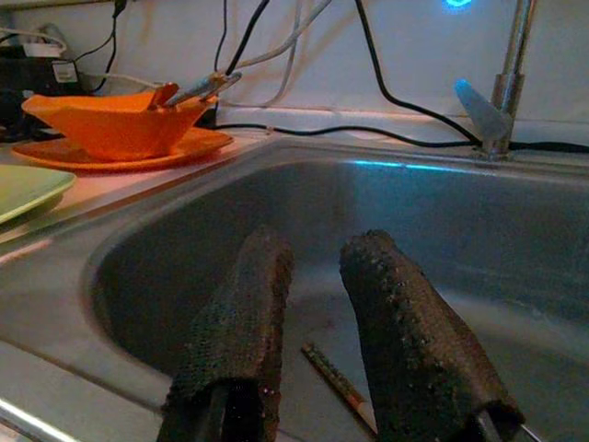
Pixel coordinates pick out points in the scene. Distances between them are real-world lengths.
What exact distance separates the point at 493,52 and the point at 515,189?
0.165m

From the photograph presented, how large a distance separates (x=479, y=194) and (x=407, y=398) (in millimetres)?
376

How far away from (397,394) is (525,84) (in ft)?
1.560

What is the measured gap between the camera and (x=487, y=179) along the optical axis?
0.383 metres

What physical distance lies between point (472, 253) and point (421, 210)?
2.86 inches

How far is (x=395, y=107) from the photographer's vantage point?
1.585ft

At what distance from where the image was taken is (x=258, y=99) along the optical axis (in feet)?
1.844

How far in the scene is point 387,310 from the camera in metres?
0.071

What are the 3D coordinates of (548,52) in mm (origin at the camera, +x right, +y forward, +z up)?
(280, 403, 182)

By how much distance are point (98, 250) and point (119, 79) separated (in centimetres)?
54.6

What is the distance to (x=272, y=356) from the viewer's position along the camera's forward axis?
0.062 meters

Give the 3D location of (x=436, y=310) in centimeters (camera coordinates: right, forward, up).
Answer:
(2.6, 6.7, -1.7)

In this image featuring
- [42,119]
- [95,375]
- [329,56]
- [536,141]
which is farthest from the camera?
[329,56]

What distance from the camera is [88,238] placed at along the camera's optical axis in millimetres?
229

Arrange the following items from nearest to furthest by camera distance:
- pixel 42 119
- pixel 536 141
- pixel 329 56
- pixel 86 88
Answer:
1. pixel 42 119
2. pixel 536 141
3. pixel 329 56
4. pixel 86 88

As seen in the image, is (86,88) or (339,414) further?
(86,88)

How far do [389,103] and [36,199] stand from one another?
40.9 cm

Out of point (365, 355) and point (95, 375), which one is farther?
point (95, 375)

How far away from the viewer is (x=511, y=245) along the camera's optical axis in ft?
1.274

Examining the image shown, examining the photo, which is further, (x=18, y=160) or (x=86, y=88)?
(x=86, y=88)

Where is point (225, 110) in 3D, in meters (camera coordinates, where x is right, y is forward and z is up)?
(-0.112, 0.580, 0.169)

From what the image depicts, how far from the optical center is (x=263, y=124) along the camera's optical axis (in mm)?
556

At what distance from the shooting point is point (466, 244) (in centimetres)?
40.7
